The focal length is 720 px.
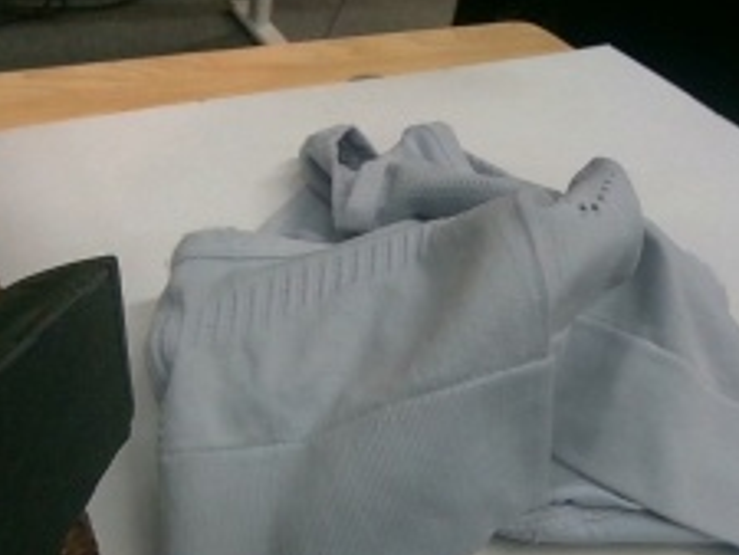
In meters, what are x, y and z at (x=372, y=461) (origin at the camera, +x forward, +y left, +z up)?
(0.218, -0.001, -0.056)

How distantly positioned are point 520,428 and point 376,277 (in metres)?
0.073

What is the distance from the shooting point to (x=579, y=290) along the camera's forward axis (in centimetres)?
23.2

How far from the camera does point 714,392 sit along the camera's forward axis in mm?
276

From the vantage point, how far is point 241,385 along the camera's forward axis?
0.238 meters

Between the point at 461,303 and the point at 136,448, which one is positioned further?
the point at 136,448

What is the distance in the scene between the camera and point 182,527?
0.726 ft

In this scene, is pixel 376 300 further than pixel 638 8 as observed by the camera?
No

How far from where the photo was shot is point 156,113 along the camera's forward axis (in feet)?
1.408

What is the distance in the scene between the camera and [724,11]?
123.0 centimetres

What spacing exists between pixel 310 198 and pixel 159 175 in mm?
81

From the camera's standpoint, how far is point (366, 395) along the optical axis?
0.745 ft

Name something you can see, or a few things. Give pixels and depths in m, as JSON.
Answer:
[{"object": "garment", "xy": [458, 362], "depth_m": 0.221}]

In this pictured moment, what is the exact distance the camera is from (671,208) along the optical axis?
45.9 centimetres

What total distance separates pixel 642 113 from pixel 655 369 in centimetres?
35.6

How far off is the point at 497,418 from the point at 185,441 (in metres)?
0.099

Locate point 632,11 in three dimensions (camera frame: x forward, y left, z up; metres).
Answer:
(1.400, -0.529, 0.535)

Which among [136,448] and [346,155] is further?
[346,155]
